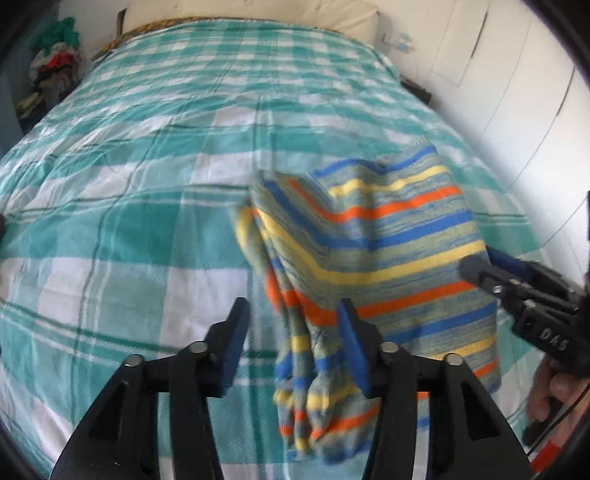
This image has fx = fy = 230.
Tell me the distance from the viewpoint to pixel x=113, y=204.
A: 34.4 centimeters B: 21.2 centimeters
B: 21.2 centimeters
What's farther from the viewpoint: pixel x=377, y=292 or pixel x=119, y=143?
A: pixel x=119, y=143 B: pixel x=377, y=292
A: pixel x=119, y=143
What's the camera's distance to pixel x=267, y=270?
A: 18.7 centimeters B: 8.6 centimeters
A: 18.7 centimeters
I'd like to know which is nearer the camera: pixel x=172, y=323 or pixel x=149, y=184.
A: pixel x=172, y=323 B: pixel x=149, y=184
A: pixel x=172, y=323
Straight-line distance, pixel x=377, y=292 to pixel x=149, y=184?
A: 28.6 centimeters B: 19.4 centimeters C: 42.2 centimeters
A: 28.6 centimeters
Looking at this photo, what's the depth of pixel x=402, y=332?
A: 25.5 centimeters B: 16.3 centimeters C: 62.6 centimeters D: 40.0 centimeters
B: 16.3 centimeters
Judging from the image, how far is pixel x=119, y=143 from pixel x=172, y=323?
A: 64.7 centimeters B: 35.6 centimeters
B: 35.6 centimeters
